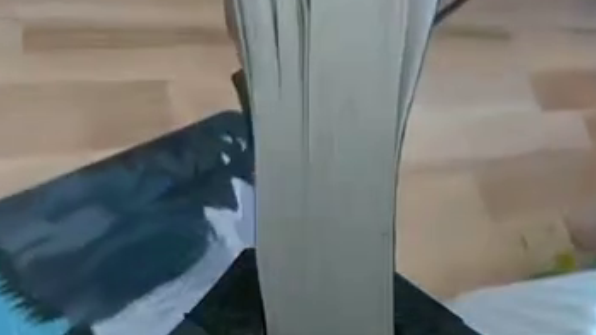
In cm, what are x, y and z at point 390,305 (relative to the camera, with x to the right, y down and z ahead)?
(1.2, 1.9, 7.6)

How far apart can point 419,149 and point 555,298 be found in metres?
0.150

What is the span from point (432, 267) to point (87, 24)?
28.4 cm

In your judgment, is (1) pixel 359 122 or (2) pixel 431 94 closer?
(1) pixel 359 122

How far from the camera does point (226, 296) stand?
7.9 cm

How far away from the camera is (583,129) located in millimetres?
534

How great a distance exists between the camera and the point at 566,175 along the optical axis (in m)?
0.500

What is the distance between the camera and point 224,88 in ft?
1.207

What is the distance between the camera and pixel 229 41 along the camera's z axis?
1.255ft

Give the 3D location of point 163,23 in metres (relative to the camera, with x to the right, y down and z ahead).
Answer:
(-0.091, -0.096, 0.362)

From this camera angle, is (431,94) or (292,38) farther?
(431,94)

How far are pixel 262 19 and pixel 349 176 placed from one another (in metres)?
0.026

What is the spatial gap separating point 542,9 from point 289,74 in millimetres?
563

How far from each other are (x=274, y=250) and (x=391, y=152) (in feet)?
0.071

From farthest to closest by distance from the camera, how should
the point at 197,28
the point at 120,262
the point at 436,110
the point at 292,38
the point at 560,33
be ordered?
1. the point at 560,33
2. the point at 436,110
3. the point at 197,28
4. the point at 120,262
5. the point at 292,38

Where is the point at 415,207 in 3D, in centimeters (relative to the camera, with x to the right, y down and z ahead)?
(8.3, 2.9, 41.1)

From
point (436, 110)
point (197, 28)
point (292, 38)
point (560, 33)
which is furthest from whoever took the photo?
point (560, 33)

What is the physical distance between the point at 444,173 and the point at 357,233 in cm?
37.0

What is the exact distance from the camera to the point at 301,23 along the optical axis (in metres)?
0.080

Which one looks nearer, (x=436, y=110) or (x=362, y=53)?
(x=362, y=53)

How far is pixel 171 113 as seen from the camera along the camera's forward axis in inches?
13.47

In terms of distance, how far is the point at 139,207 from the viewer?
12.13 inches

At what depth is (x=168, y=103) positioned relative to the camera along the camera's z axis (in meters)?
0.344
